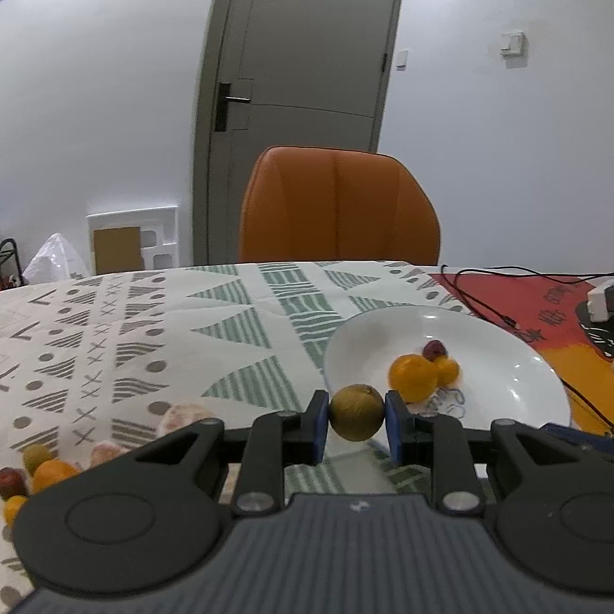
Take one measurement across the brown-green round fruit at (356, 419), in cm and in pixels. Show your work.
Actual size ≈ 2.3 cm
Edges: (356, 384), (356, 441)
Apparent size = 441 - 384 = 57 px
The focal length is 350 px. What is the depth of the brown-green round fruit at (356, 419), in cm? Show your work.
Distance from the camera = focal length · actual size / apparent size = 350 · 2.3 / 57 = 14.1 cm
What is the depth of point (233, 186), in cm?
147.8
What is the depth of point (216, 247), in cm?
158.4
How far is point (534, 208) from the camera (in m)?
0.88
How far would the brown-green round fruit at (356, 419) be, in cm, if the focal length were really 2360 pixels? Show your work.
Distance from the camera = focal length · actual size / apparent size = 2360 · 2.3 / 57 = 95.2 cm
